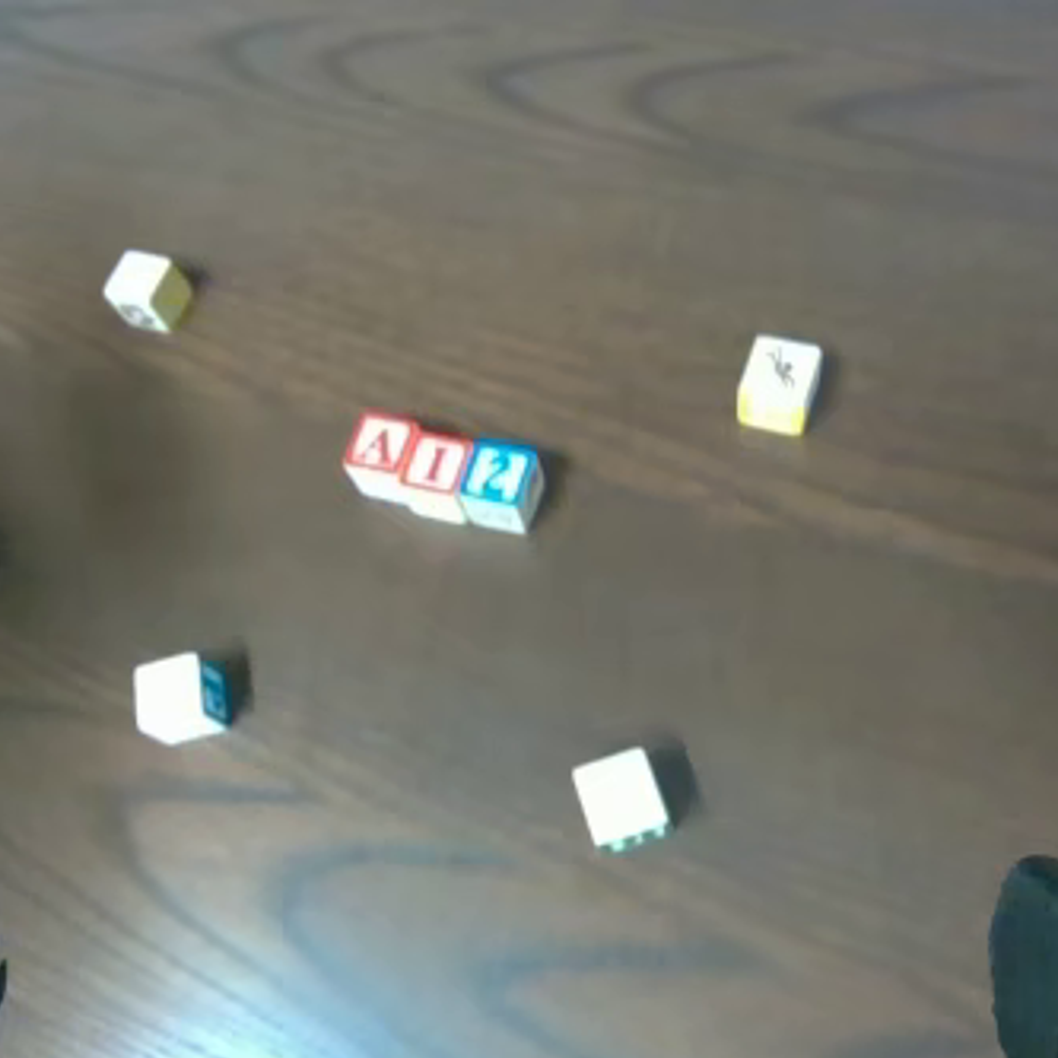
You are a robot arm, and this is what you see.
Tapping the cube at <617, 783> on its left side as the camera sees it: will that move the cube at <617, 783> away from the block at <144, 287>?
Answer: Yes
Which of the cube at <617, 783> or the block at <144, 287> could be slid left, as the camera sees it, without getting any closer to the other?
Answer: The block
